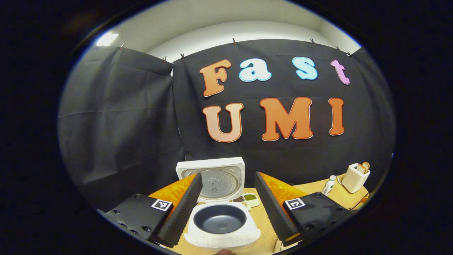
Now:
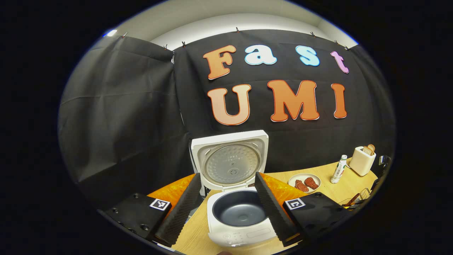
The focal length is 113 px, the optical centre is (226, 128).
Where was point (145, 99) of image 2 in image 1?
[144, 115]
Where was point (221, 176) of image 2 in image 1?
[204, 192]
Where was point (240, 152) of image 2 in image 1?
[219, 175]
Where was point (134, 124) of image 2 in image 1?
[134, 139]
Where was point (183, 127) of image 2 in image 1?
[180, 141]
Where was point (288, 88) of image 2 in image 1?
[281, 106]
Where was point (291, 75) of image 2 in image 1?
[286, 91]
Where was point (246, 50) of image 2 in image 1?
[241, 65]
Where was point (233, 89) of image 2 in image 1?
[226, 107]
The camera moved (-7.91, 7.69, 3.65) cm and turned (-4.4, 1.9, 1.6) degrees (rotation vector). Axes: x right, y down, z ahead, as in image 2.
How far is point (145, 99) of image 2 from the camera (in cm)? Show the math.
Match in image 1: (144, 115)
Lens distortion: too large to triangulate
Depth by eye ≈ 57.4 cm
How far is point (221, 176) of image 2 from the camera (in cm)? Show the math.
Match in image 1: (204, 192)
Lens distortion: too large to triangulate
Depth by eye ≈ 37.6 cm
